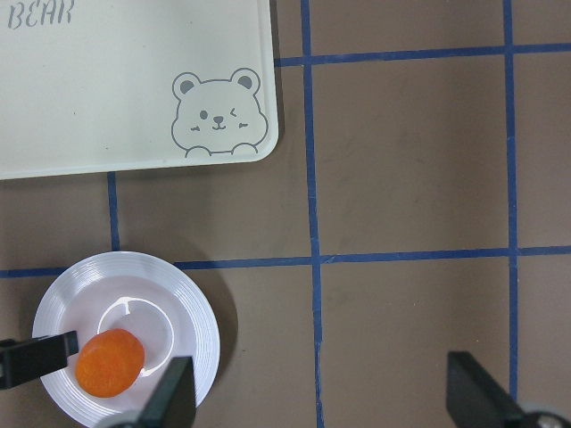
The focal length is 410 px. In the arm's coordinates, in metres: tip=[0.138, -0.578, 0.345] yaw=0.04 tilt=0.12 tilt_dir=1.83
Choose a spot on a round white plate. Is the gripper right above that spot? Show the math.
Round white plate: at (134, 292)
Where the gripper would land: (306, 262)
Gap right in the picture ≈ -0.209 m
Gap up in the picture ≈ -0.031 m
Picture right, in the arm's axes = (cos(yaw), sin(yaw)) = (cos(0.04), sin(0.04)) = (0.999, 0.040)
Picture up, in the arm's axes = (-sin(yaw), cos(yaw)) = (-0.040, 0.999)
Move = gap right · picture right + gap up · picture up = -0.209 · (0.999, 0.040) + (-0.031) · (-0.040, 0.999) = (-0.208, -0.039) m
Target = tip + move = (0.138, -0.578) + (-0.208, -0.039) = (-0.070, -0.617) m
Length of the move = √((-0.208)² + (-0.039)²) = 0.212 m
Lined up (within 0.02 m)? 0.212 ≥ 0.02, so no
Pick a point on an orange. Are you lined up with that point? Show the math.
Orange: at (111, 358)
Where the gripper would land: (306, 262)
Gap right in the picture ≈ -0.216 m
Gap up in the picture ≈ -0.095 m
Picture right, in the arm's axes = (cos(yaw), sin(yaw)) = (cos(0.04), sin(0.04)) = (0.999, 0.040)
Picture up, in the arm's axes = (-sin(yaw), cos(yaw)) = (-0.040, 0.999)
Move = gap right · picture right + gap up · picture up = -0.216 · (0.999, 0.040) + (-0.095) · (-0.040, 0.999) = (-0.212, -0.104) m
Target = tip + move = (0.138, -0.578) + (-0.212, -0.104) = (-0.074, -0.682) m
Length of the move = √((-0.212)² + (-0.104)²) = 0.236 m
Lined up (within 0.02 m)? 0.236 ≥ 0.02, so no
